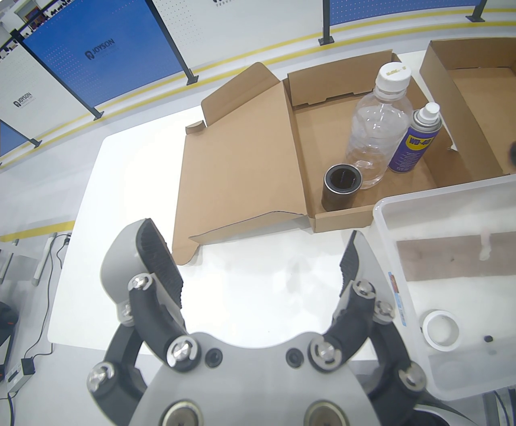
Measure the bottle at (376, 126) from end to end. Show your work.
Actual size: about 12.6 cm
Edges: (355, 167), (408, 68)
Apparent size = sqrt((408 - 355)^2 + (167 - 68)^2) = 112 px
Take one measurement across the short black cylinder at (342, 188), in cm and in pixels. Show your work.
Actual size: about 4.5 cm
Edges: (323, 186), (357, 190)
Apparent size = sqrt((357 - 323)^2 + (190 - 186)^2) = 34 px
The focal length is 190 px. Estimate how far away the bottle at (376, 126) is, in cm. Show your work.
Depth = focal length * actual size / apparent size = 190 * 12.6 / 112 = 21.4 cm
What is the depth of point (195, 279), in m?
0.349
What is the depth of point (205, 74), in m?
2.169
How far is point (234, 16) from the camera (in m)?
1.690
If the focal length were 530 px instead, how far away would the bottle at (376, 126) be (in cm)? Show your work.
Depth = focal length * actual size / apparent size = 530 * 12.6 / 112 = 59.6 cm
